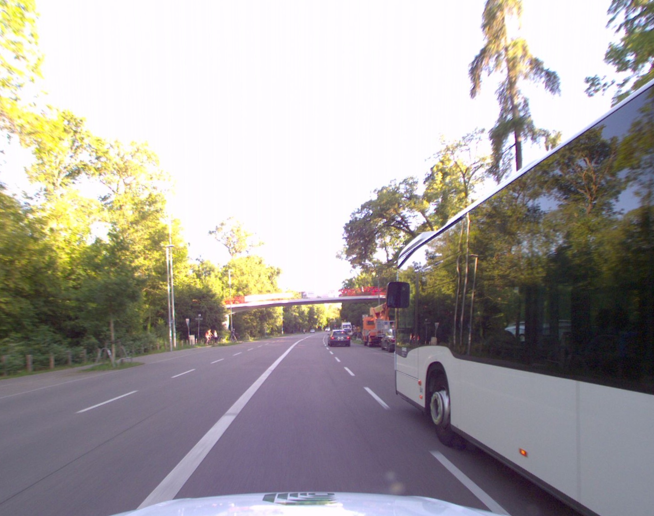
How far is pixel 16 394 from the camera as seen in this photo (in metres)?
10.4

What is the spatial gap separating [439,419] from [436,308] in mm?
1489

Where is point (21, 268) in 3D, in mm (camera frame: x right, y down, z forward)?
(-15291, 540, 21044)

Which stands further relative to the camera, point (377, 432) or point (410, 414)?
point (410, 414)

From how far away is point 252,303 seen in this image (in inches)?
2511

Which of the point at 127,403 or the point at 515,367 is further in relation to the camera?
the point at 127,403

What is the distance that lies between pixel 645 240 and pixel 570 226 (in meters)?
0.76

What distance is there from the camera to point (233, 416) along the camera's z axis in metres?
7.27

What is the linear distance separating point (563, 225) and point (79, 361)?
916 inches

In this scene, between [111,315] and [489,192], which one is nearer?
[489,192]

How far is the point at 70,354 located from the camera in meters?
20.8

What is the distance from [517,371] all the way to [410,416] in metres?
3.97

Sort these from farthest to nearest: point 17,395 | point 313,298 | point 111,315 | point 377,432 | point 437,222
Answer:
point 313,298 > point 111,315 > point 17,395 > point 437,222 > point 377,432

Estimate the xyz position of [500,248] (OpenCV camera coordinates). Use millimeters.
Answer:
(2365, -82, 6375)

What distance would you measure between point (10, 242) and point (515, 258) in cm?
1871

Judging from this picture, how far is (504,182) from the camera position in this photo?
4295 millimetres

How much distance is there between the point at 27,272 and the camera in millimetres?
22484

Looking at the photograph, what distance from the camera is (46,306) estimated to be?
23322 mm

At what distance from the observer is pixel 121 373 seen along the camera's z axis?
15.3m

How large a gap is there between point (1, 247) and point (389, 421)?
1910 centimetres

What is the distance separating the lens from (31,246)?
1984cm

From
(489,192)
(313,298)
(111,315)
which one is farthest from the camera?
(313,298)

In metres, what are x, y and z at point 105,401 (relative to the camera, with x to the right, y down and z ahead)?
(-4.89, 3.10, 8.97)
